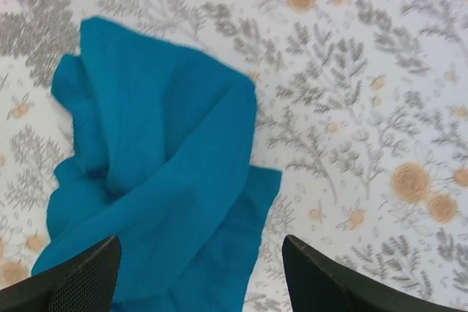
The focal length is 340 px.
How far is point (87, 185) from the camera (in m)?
0.316
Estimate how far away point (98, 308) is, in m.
0.119
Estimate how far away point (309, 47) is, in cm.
35.0
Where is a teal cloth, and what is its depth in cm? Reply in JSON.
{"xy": [157, 175], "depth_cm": 26.3}
